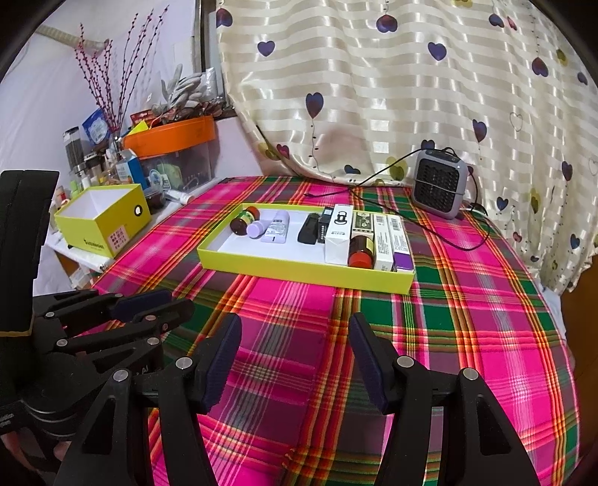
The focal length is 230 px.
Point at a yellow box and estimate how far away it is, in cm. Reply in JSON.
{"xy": [104, 217], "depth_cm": 31.0}
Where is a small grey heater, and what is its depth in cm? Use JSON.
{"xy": [441, 174], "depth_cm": 37.5}
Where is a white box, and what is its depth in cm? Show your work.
Pixel: (337, 238)
Edges: (326, 232), (350, 235)
Apparent span = √((350 - 326)² + (235 - 232)²) = 24 px
Actual span ≈ 3.0 cm
Depth = focal length × actual span / apparent span = 230 × 3.0 / 24 = 28.8 cm
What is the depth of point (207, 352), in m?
0.080
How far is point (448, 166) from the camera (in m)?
0.357
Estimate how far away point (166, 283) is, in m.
0.288
